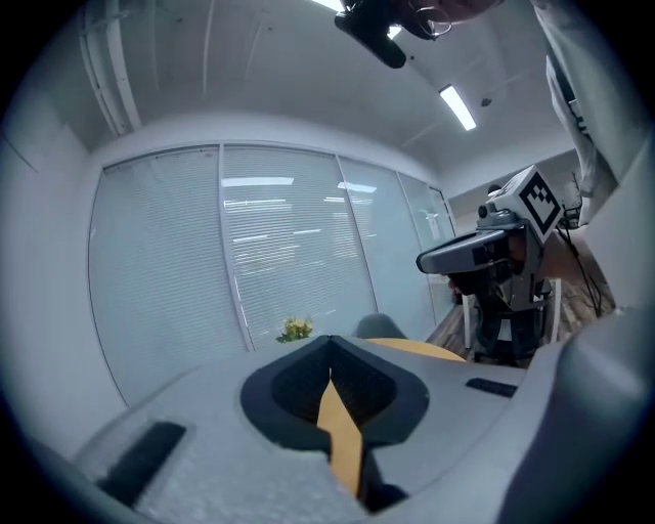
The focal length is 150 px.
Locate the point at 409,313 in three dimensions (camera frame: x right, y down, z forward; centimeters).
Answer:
(93.3, 57.8, 158.5)

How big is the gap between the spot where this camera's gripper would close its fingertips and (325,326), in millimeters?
1074

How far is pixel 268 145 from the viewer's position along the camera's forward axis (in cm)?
107.1

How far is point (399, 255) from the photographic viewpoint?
64.09 inches

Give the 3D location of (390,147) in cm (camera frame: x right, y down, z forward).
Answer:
(100.0, -182.8, 202.4)

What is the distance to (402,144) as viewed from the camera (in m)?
2.21

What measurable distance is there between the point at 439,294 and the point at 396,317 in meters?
1.13

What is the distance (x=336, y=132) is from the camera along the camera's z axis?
1.49 m

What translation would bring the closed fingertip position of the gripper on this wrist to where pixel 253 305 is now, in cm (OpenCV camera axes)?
(-47.1, 21.5, 78.5)

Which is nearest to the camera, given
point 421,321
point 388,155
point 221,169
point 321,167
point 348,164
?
point 221,169

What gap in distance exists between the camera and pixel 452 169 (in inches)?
101.63

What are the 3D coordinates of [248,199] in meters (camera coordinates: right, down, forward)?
(-0.554, -0.446, 0.968)

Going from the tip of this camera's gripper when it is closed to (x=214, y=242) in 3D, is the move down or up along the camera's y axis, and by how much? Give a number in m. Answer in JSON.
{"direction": "up", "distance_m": 0.183}

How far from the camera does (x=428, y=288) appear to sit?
6.078ft

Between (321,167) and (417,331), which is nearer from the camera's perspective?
(321,167)

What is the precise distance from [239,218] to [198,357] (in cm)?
92.0

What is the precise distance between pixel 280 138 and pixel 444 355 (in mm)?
1894

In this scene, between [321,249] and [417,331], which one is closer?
[321,249]

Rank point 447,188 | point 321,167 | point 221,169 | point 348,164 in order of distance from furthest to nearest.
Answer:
1. point 447,188
2. point 348,164
3. point 321,167
4. point 221,169

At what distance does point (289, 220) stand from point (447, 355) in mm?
1218

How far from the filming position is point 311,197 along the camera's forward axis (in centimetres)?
121.0

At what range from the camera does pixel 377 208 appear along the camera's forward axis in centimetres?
157.4

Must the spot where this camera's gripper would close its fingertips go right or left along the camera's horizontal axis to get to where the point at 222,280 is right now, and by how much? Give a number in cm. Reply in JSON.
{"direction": "left", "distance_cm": 64.3}

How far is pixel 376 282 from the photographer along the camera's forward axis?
1391mm

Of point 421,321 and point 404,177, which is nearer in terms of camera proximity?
point 421,321

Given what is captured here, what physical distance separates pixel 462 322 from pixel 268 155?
305.9 cm

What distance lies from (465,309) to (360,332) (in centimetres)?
113.2
